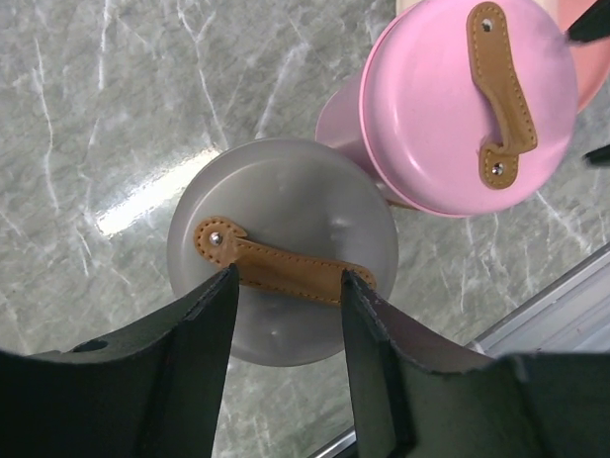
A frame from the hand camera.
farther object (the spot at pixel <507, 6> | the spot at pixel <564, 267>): spot at pixel <564, 267>
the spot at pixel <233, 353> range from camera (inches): 6.7
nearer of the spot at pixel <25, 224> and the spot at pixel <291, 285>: spot at pixel <291, 285>
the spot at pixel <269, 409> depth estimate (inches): 13.7
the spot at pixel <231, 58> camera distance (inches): 12.3
